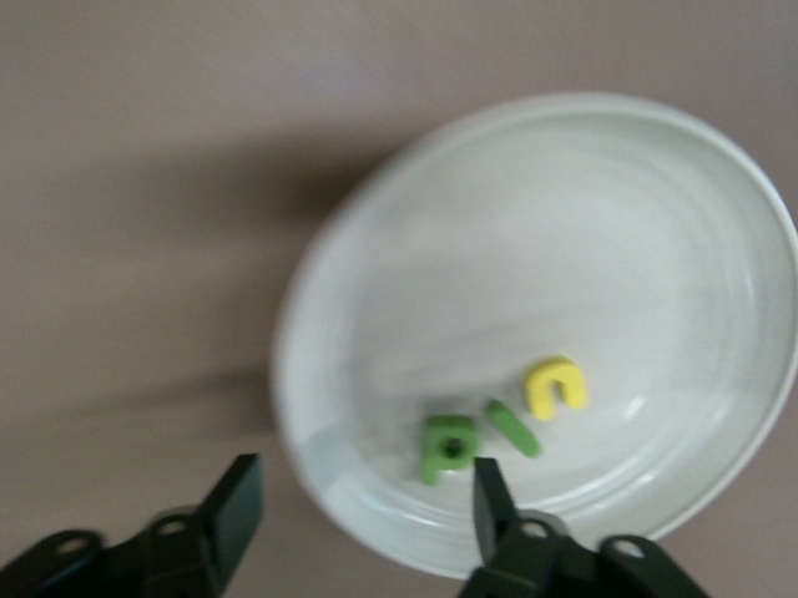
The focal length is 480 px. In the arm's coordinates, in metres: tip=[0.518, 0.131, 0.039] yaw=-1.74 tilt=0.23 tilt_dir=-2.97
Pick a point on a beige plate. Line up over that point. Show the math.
Beige plate: pixel (375, 287)
Spot straight below the gripper: (367, 418)
Offset right in the image ~ 0.005 m
Offset up in the image ~ 0.056 m
Image right, in the arm's axes = (cos(yaw), sin(yaw)) = (cos(-1.74), sin(-1.74)) = (-0.168, -0.986)
Image up, in the arm's axes = (-sin(yaw), cos(yaw)) = (0.986, -0.168)
Move = offset right * image right + offset up * image up = 0.005 * (-0.168, -0.986) + 0.056 * (0.986, -0.168) = (0.054, -0.014) m
Goal = tip + move = (0.518, 0.131) + (0.054, -0.014) = (0.572, 0.117) m
Distance to move = sqrt(0.054**2 + (-0.014)**2) = 0.056 m
Lined up before the move (within 0.02 m)? 0.056 >= 0.02, so no
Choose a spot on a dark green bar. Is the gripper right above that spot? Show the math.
Dark green bar: pixel (514, 430)
Spot straight below the gripper: (367, 418)
Offset right in the image ~ 0.060 m
Offset up in the image ~ -0.008 m
Image right, in the arm's axes = (cos(yaw), sin(yaw)) = (cos(-1.74), sin(-1.74)) = (-0.168, -0.986)
Image up, in the arm's axes = (-sin(yaw), cos(yaw)) = (0.986, -0.168)
Move = offset right * image right + offset up * image up = 0.060 * (-0.168, -0.986) + (-0.008) * (0.986, -0.168) = (-0.018, -0.058) m
Goal = tip + move = (0.518, 0.131) + (-0.018, -0.058) = (0.500, 0.073) m
Distance to move = sqrt((-0.018)**2 + (-0.058)**2) = 0.061 m
Lined up (within 0.02 m)? 0.061 >= 0.02, so no
